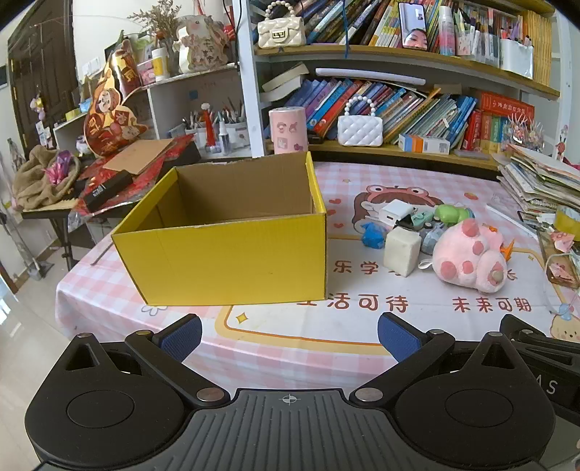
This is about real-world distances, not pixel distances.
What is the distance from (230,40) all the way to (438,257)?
0.833 m

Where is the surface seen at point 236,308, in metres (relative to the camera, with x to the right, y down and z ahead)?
(-0.070, 0.074, 0.332)

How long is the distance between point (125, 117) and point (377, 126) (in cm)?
86.8

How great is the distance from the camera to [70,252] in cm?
111.7

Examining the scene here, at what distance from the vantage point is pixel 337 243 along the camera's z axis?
427mm

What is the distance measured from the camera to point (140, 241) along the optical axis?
10.86 inches

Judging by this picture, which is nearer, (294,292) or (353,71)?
(294,292)

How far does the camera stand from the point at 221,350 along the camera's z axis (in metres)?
0.288

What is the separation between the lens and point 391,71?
25.53 inches

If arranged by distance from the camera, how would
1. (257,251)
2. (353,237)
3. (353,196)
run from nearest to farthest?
(257,251) → (353,237) → (353,196)

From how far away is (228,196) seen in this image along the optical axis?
1.581ft

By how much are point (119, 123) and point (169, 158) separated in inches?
12.97

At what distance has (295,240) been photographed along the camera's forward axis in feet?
0.912

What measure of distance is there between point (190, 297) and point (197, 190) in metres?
0.226

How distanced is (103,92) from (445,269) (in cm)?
116.1

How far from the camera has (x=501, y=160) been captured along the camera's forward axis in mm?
638

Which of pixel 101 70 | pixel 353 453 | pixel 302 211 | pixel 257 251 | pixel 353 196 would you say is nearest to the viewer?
pixel 353 453

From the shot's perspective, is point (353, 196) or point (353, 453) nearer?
point (353, 453)

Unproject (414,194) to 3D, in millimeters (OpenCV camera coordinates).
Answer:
(275, -125, 554)

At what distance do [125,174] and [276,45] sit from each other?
1.842ft

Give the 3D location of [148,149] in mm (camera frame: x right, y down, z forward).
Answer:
(-490, -347, 792)

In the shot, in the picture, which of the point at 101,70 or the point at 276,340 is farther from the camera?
the point at 101,70

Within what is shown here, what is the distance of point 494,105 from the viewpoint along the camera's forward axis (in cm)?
58.1
